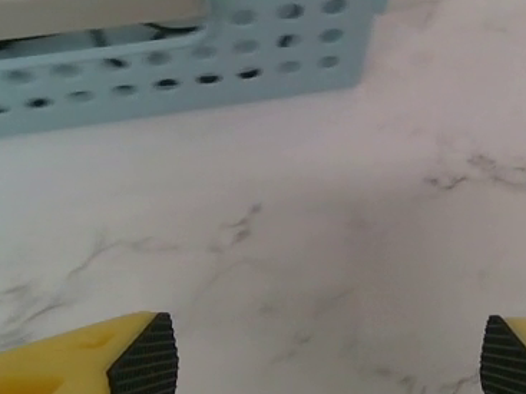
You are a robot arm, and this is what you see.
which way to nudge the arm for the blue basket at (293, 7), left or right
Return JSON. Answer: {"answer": "left"}
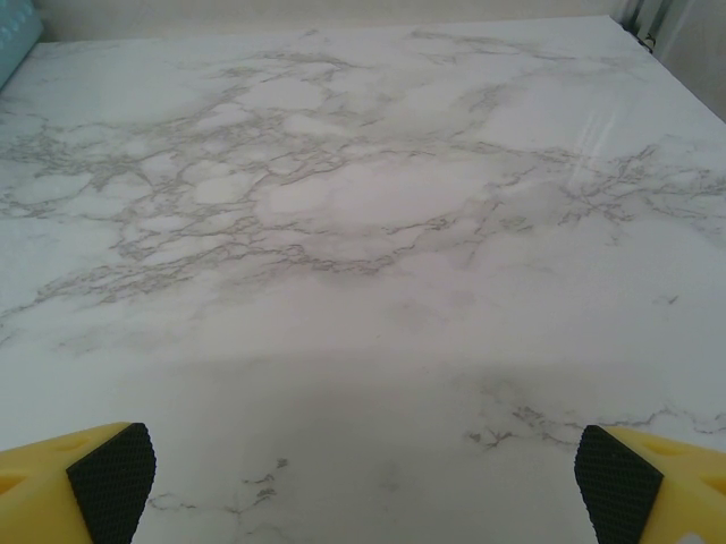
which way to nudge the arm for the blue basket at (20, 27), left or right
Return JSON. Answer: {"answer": "left"}
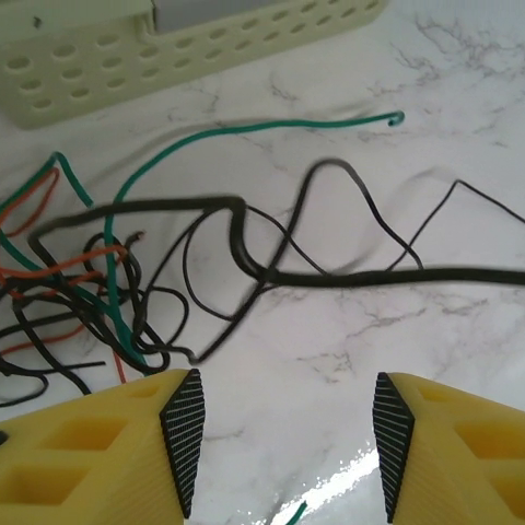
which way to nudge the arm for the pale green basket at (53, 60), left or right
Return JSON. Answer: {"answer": "left"}
